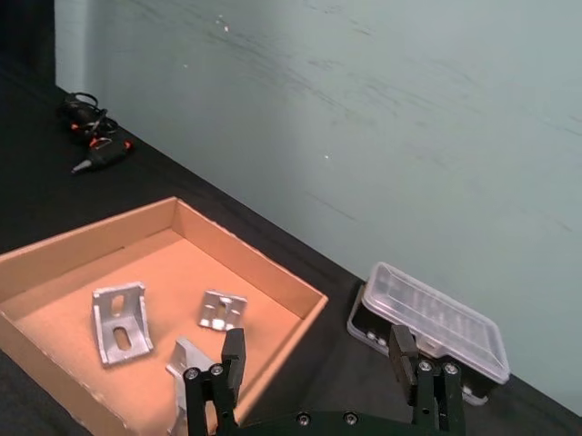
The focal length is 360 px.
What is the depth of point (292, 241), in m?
0.486
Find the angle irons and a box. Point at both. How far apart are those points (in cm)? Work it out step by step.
Angle irons: at (121, 322), depth ≈ 28.1 cm
Box: at (255, 262), depth ≈ 37.3 cm
Gap across the image ≈ 10.4 cm
Depth gap = 37.3 - 28.1 = 9.2 cm
Straight-line distance = sqrt(gap across the image^2 + depth gap^2) = sqrt(10.4^2 + 9.2^2) = 13.9 cm
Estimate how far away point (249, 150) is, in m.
0.815
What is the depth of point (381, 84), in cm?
64.5
